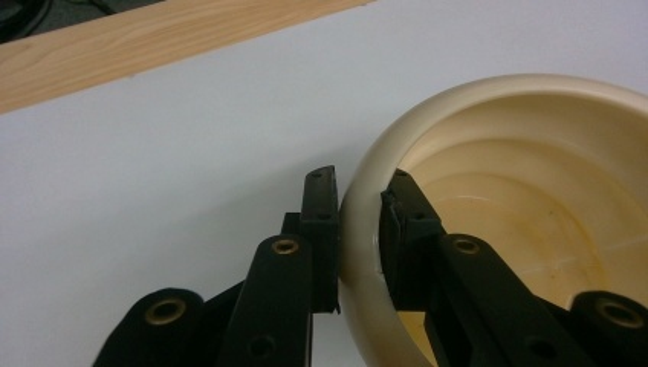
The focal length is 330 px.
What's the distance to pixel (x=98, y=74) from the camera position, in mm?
about 283 mm
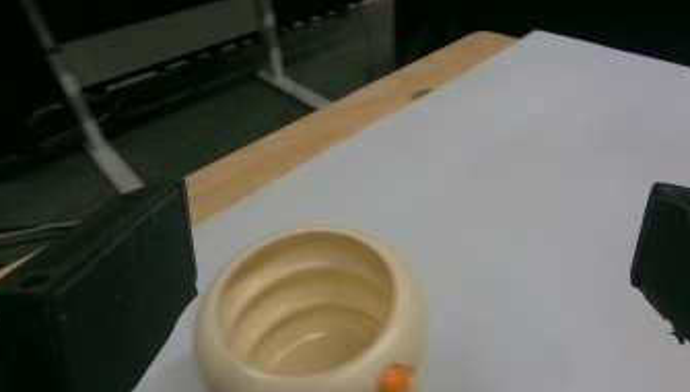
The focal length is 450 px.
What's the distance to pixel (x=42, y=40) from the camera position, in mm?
about 1390 mm
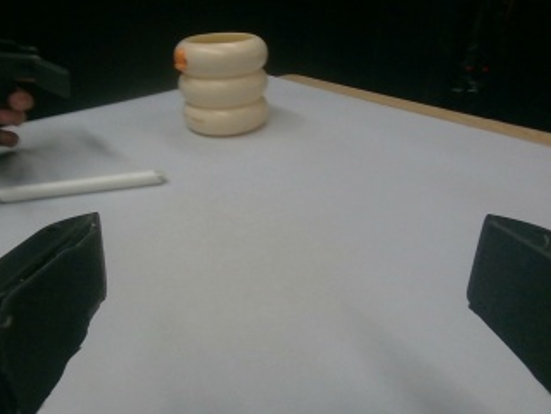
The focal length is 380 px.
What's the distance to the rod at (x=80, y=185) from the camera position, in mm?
about 317 mm
